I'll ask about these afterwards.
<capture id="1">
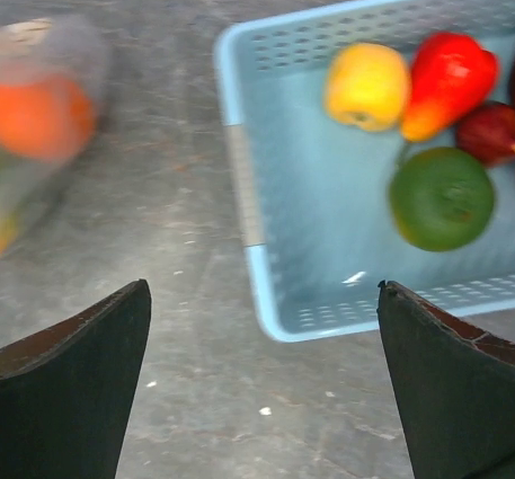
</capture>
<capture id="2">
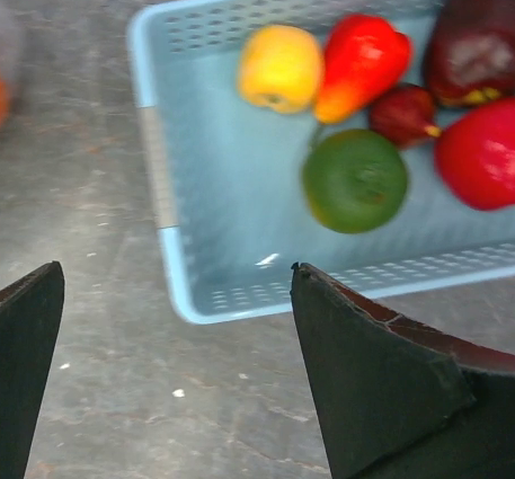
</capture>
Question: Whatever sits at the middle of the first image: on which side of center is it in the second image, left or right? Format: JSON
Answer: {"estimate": "left"}

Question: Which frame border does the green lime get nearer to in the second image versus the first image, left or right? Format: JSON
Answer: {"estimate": "left"}

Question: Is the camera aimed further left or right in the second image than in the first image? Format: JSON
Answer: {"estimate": "right"}

